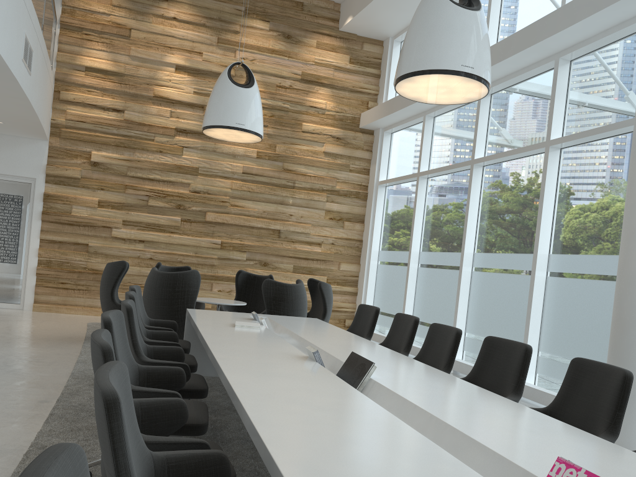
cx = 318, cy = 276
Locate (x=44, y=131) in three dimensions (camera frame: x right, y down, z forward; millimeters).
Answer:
(-4554, -2408, 9168)

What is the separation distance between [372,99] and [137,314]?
27.9ft

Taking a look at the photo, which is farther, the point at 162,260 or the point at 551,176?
the point at 162,260

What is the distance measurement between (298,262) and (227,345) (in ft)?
24.4

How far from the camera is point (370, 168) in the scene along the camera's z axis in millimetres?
11493

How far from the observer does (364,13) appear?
10.3 metres

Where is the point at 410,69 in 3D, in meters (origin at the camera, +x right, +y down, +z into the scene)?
(0.81, -1.82, 4.83)

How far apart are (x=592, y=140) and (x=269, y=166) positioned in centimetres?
624

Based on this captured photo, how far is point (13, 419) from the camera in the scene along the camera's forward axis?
4042 mm

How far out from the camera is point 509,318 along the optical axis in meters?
7.47

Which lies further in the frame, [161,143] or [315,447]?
[161,143]

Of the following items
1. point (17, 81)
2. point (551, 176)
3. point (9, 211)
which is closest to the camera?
point (17, 81)

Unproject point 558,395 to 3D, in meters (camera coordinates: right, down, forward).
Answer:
(1.45, 0.72, 3.32)

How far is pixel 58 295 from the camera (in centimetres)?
1009

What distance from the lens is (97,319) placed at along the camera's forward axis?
9804 mm

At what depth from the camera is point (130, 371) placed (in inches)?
128

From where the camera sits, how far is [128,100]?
33.7ft

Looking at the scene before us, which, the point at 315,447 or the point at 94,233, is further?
the point at 94,233

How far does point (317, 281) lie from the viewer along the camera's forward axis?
8.62 metres

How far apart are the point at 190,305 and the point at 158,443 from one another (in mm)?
4490

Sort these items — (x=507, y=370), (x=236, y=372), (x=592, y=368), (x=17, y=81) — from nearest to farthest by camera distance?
1. (x=236, y=372)
2. (x=592, y=368)
3. (x=507, y=370)
4. (x=17, y=81)

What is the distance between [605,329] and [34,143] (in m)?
9.57

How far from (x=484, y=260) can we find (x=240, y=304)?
142 inches
